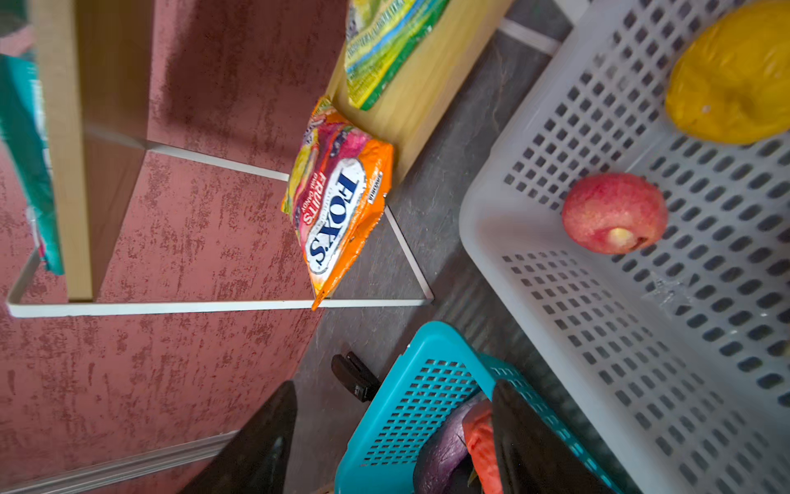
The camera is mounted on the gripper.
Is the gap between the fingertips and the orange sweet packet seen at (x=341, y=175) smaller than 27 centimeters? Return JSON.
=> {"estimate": true}
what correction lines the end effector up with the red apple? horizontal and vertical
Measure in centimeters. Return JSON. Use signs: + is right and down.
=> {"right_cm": 14.8, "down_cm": -2.0}
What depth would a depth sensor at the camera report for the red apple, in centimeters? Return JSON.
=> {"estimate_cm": 17.9}
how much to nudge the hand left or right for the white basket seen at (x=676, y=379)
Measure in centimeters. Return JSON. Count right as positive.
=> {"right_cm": 16.8}
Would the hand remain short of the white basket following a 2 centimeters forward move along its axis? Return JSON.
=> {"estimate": true}
